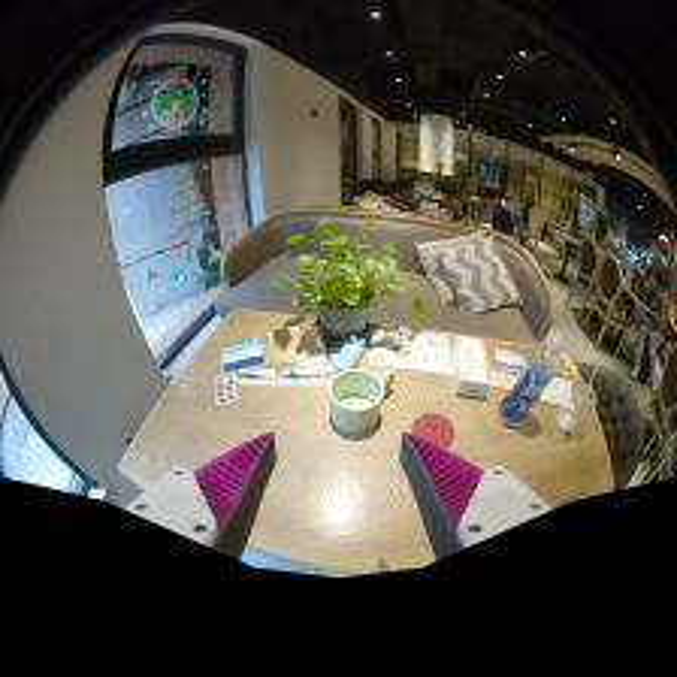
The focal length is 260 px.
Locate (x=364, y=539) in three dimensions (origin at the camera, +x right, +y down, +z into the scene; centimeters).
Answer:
(3.8, 31.9, 32.3)

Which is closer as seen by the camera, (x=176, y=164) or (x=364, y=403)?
(x=364, y=403)

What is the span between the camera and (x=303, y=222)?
158.0 centimetres

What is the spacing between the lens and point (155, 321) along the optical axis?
3.686ft

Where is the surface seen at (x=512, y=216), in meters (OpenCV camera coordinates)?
(1.612, -1.133, 1.877)

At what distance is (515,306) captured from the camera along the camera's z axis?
4.111ft

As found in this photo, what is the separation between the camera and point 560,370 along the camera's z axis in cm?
59.9

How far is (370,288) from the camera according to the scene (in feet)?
2.150

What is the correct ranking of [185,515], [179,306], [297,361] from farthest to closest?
[179,306] → [297,361] → [185,515]

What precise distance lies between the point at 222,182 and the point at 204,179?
180 mm

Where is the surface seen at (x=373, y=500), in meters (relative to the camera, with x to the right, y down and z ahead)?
(0.056, 0.274, 0.381)

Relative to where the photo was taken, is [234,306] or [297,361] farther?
[234,306]

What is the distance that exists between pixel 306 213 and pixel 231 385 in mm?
1375

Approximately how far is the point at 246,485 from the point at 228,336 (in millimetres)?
715

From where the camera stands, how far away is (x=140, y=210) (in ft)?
2.782

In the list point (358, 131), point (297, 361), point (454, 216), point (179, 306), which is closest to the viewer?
point (297, 361)

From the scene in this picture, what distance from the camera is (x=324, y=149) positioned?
2450 millimetres

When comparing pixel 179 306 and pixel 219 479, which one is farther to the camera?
pixel 179 306

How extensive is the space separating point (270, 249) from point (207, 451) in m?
1.483

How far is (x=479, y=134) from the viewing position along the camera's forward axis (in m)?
3.691

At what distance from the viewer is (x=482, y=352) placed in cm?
59.9

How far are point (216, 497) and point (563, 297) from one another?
377.7cm

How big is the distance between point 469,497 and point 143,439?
63.8cm
